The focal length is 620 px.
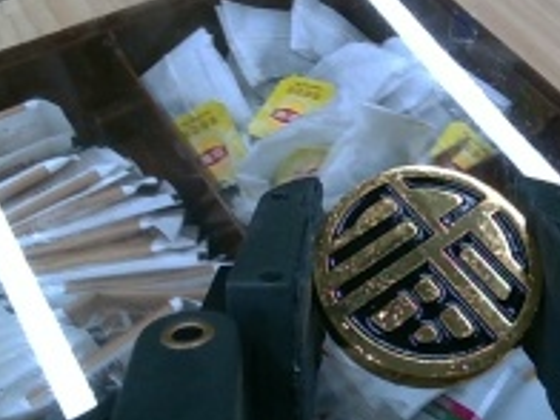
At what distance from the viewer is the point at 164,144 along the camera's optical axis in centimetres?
24.1

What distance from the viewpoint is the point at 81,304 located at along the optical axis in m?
0.189

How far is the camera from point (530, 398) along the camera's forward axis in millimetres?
180

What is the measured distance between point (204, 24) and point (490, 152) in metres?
0.129

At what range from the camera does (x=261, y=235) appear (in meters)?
0.086

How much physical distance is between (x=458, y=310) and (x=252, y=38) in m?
0.196

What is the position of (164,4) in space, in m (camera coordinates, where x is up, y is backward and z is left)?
(0.083, -0.254, 0.046)

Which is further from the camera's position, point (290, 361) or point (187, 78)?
point (187, 78)

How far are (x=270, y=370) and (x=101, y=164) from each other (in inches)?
7.24

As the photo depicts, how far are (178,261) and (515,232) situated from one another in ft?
0.428

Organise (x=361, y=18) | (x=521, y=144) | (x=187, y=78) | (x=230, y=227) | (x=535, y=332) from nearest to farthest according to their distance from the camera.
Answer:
(x=535, y=332) → (x=230, y=227) → (x=521, y=144) → (x=187, y=78) → (x=361, y=18)

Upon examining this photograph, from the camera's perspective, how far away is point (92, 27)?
0.245 m

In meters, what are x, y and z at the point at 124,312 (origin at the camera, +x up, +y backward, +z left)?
(-0.030, -0.189, 0.044)

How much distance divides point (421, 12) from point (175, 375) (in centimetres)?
23.6

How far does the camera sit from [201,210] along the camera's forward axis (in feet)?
0.722

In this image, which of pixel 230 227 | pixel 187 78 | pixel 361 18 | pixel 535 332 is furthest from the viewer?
pixel 361 18

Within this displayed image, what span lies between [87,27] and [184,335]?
20.2 cm

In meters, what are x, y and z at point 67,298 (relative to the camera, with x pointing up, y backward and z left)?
(-0.025, -0.190, 0.060)

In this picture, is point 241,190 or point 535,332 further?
point 241,190

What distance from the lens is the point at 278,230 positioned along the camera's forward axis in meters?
0.087

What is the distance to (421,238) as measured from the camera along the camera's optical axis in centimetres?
9.3

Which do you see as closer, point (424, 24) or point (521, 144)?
point (521, 144)

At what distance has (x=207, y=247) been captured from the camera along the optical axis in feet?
0.700
